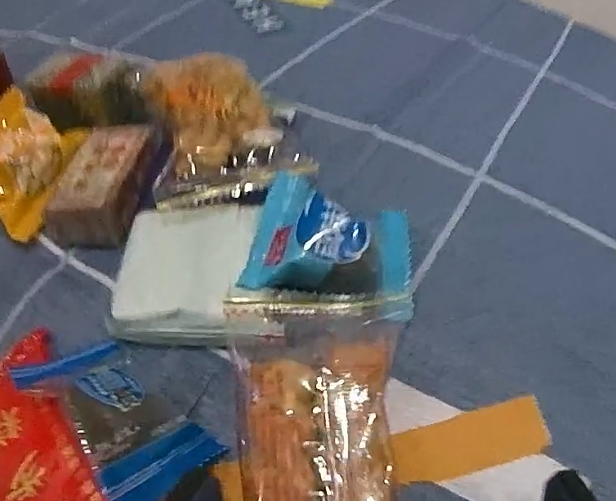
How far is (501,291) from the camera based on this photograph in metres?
0.172

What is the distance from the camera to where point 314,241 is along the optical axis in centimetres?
15.3

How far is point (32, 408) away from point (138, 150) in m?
0.106

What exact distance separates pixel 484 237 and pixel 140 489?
15.0cm

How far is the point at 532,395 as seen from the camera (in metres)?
0.145

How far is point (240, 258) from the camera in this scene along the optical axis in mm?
162

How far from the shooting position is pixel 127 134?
199mm

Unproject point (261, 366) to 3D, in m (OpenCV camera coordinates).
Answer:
(-0.013, 0.031, 0.136)

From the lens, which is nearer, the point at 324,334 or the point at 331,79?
the point at 324,334

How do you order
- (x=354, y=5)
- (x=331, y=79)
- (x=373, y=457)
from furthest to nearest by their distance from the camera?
(x=354, y=5), (x=331, y=79), (x=373, y=457)

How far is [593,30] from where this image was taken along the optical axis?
12.70 inches

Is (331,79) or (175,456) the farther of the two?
(331,79)

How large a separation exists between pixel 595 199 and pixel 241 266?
16.0 centimetres

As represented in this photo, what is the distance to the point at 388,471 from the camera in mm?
116

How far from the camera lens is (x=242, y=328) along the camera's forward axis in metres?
0.150

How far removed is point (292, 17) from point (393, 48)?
0.250 feet

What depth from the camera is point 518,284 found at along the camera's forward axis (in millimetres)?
174

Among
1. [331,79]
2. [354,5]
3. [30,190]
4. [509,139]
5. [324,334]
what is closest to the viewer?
[324,334]

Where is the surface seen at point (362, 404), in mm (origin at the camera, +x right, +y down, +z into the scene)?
(14, 39, 123)

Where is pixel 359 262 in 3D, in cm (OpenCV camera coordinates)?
(1.6, 0.4, 15.5)

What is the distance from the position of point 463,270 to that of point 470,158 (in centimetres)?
6.6

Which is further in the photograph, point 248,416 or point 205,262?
point 205,262

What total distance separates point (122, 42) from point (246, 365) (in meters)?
0.267
